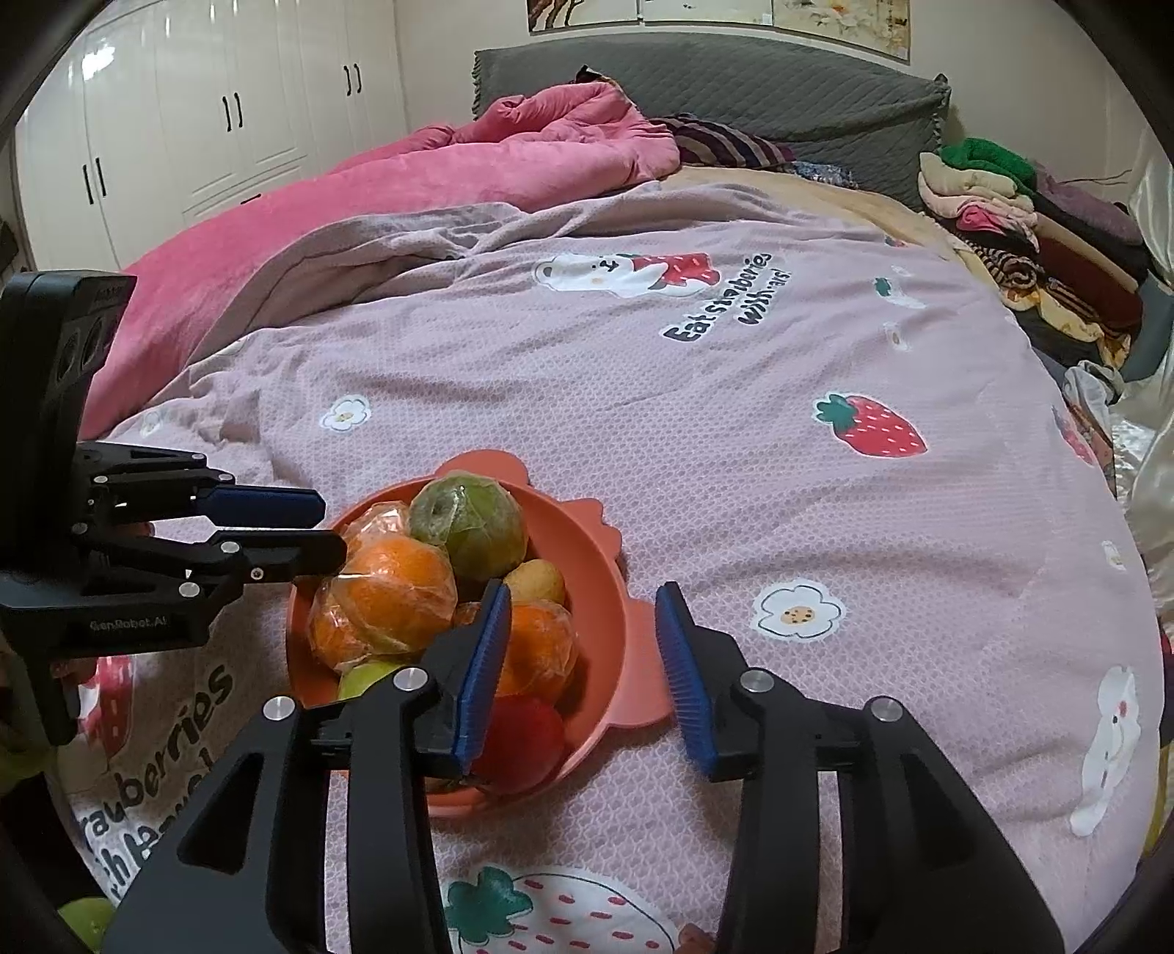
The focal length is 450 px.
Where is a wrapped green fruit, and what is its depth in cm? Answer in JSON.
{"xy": [469, 525], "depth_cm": 15.5}
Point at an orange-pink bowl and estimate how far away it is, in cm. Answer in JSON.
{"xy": [582, 531], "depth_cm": 17.7}
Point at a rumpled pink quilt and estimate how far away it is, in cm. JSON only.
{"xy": [456, 169], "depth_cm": 47.6}
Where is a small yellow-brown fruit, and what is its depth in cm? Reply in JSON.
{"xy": [535, 579], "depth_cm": 16.2}
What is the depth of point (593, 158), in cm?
64.4
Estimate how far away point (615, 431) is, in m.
0.23
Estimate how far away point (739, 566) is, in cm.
16.8
